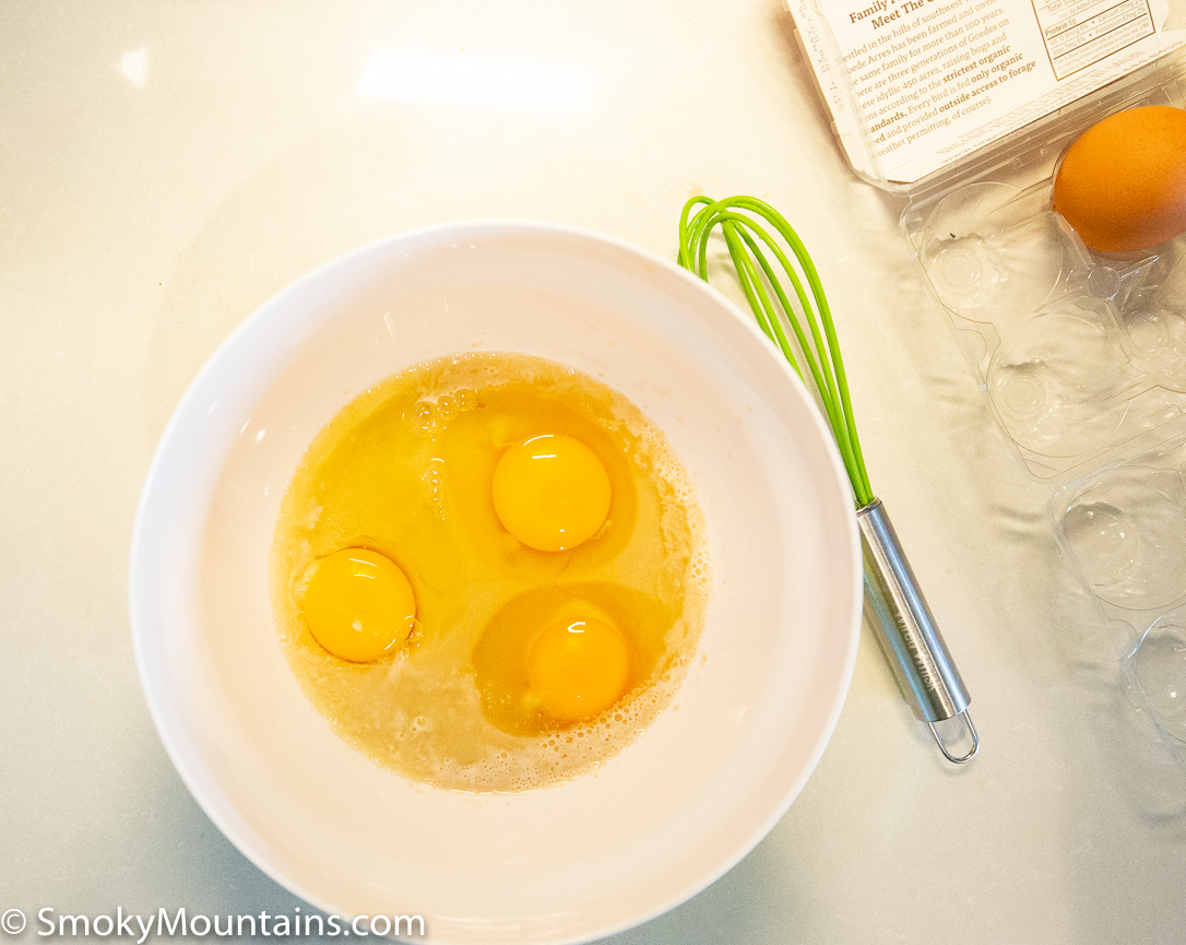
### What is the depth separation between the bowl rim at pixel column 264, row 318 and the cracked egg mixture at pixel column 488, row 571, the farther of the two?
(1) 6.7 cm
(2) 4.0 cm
(1)

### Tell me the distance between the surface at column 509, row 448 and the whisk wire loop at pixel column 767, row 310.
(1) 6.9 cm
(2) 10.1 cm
(2)

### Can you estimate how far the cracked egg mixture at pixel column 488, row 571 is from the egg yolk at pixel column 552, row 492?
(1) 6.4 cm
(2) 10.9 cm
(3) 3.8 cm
(3)

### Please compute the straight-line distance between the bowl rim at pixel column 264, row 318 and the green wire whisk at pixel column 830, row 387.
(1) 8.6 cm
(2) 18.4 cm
(2)

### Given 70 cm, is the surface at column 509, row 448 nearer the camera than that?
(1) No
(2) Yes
(2)

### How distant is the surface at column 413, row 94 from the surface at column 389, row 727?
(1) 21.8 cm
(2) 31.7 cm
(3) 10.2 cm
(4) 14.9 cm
(1)

